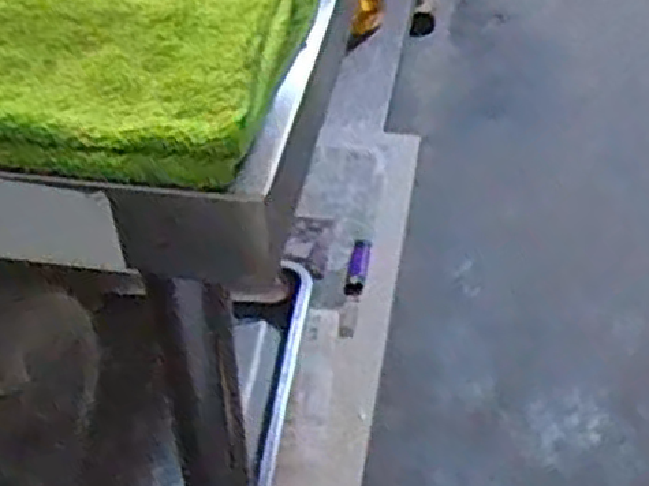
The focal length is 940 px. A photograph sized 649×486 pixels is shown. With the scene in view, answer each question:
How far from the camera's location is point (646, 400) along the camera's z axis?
52.70 inches

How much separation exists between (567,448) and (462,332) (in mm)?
246

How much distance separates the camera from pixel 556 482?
1.243 m

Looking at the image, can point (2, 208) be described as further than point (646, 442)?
No

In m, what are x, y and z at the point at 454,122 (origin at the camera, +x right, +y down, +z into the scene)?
(0.237, -0.220, 1.731)

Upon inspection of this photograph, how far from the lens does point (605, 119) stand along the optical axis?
1.817 meters

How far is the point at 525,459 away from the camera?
125.9 cm

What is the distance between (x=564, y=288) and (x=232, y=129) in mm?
1148

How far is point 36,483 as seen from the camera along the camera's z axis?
919mm

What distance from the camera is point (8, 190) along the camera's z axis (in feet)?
1.384

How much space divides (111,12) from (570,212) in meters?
1.237

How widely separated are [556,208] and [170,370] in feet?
2.885

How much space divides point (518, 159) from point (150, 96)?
1.331 m

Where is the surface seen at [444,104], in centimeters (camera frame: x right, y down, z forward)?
(22.3, -25.6, 175.9)

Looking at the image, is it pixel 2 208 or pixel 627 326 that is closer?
pixel 2 208

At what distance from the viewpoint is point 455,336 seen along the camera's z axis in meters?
1.427

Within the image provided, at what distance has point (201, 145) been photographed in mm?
401

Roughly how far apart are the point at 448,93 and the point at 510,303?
0.494 meters

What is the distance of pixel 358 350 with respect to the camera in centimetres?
111.1

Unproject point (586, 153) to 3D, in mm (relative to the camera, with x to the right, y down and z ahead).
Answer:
(478, -163, 1730)

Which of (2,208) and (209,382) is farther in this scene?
(209,382)

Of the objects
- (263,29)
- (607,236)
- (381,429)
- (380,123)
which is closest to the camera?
(263,29)

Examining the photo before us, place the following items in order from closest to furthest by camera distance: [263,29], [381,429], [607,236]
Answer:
[263,29] < [381,429] < [607,236]
